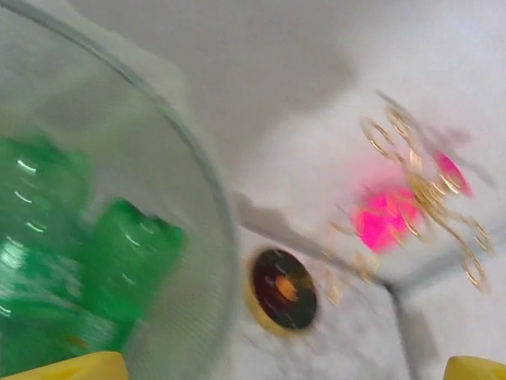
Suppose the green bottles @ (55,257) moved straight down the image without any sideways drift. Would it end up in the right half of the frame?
No.
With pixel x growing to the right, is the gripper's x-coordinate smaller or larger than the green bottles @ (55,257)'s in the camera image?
Larger.
